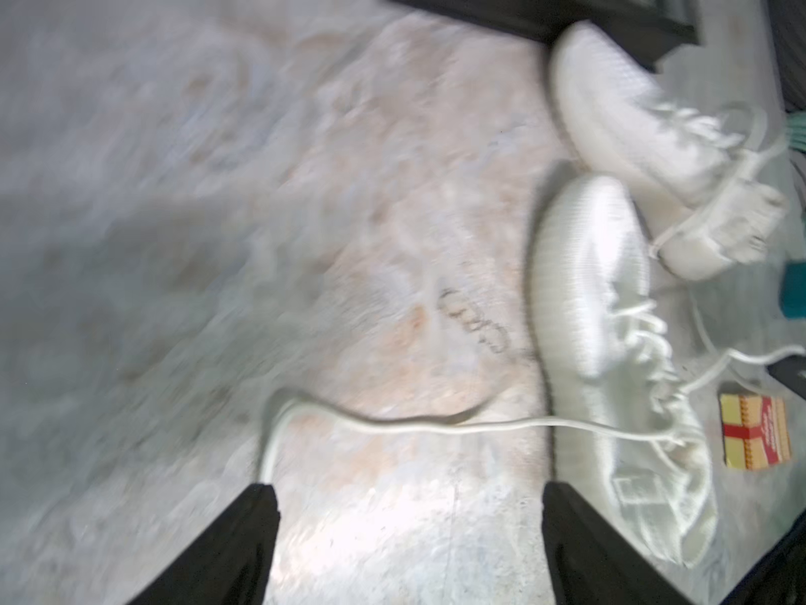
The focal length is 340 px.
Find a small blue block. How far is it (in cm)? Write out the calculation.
Pixel: (799, 271)
Edges: (796, 318), (799, 261)
Size in the image = sqrt((799 - 796)^2 + (318 - 261)^2) = 57 px
Actual size ≈ 7.4 cm
Depth = focal length * actual size / size in the image = 340 * 7.4 / 57 = 44.1 cm
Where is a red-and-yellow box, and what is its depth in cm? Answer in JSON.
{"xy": [755, 417], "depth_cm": 33.3}
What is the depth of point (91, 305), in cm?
13.6
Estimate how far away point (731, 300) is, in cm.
37.9
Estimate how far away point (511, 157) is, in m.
0.245
